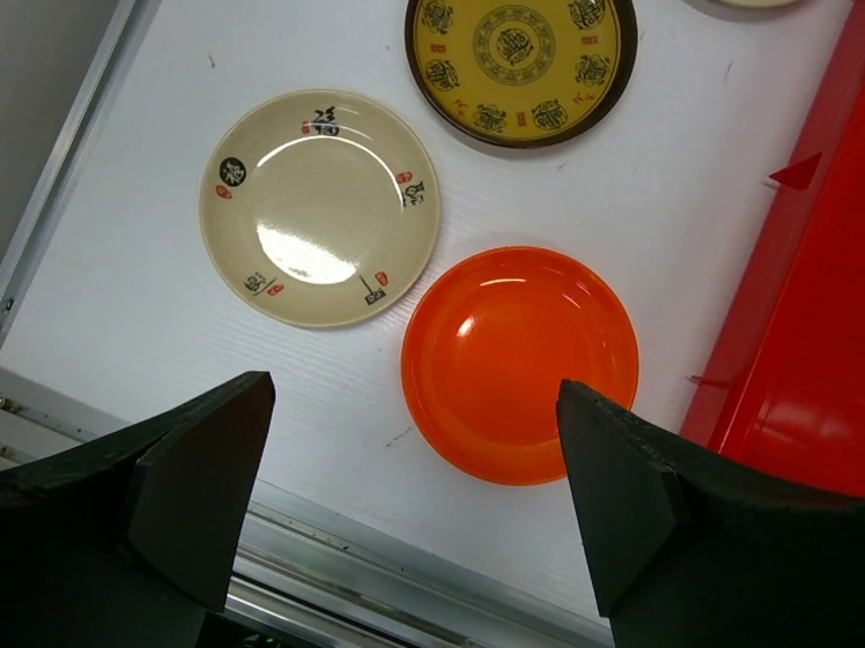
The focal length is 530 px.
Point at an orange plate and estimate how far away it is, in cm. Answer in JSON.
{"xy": [515, 320], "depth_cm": 34.5}
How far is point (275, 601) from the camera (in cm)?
34.7
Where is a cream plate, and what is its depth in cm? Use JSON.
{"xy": [322, 203], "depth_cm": 34.5}
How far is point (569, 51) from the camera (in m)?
0.354
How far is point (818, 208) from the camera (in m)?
0.282
